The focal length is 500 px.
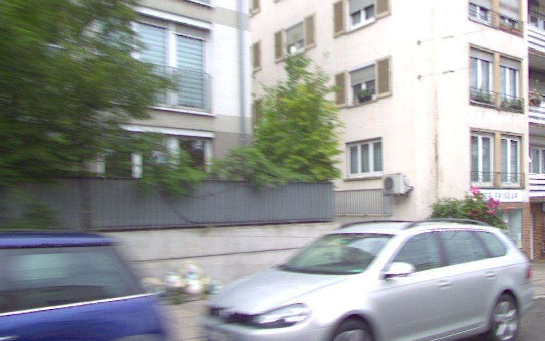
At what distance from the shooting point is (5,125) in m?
7.26

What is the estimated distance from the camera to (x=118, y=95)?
7723mm

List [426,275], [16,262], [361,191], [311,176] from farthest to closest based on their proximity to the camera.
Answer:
[361,191], [311,176], [426,275], [16,262]

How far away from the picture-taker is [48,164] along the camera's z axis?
765 centimetres

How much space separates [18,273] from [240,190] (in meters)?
7.18

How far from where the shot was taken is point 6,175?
7357mm

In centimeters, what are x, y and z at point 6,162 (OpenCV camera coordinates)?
(-389, -10, 740)

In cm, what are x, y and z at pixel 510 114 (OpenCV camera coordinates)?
(864, -193, 1826)

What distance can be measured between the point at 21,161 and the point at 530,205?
17.5m

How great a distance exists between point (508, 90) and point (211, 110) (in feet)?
37.6

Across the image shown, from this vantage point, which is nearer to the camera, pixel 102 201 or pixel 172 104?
pixel 102 201

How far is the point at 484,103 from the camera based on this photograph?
56.9 feet

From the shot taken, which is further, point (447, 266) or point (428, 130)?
point (428, 130)

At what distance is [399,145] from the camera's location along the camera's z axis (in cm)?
1761

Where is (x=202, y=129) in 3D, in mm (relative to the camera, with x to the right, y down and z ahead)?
(-1847, -1030, 13349)

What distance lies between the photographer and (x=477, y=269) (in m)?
5.48

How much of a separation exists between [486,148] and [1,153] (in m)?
15.8

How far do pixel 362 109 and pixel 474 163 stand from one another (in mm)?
4430

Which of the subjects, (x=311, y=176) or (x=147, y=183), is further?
(x=311, y=176)

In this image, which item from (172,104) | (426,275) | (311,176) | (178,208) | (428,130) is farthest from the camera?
(428,130)

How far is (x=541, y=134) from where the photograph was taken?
69.7 feet

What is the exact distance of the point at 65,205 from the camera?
26.4ft

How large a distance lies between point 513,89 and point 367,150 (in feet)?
19.7
